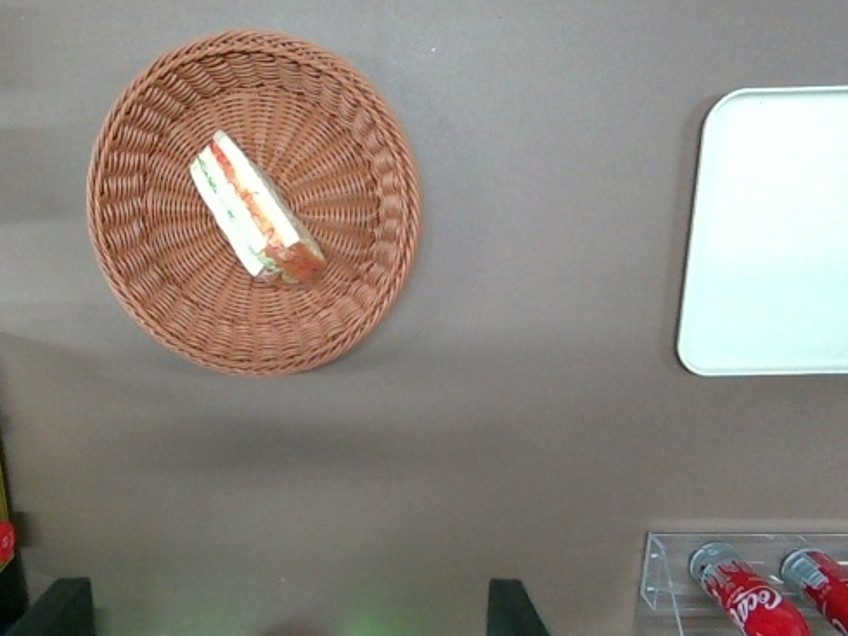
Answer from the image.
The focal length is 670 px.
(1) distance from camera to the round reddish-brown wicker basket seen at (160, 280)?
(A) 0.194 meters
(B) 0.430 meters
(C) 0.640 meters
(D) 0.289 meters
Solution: C
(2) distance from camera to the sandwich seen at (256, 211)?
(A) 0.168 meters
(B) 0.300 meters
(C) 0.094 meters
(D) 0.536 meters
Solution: D
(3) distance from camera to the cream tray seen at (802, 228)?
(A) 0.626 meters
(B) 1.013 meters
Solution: A
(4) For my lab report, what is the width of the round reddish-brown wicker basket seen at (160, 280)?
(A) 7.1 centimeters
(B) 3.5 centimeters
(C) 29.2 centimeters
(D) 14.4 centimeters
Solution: C
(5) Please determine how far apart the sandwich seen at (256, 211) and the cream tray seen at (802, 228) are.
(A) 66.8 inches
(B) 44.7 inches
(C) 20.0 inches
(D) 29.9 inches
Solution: C
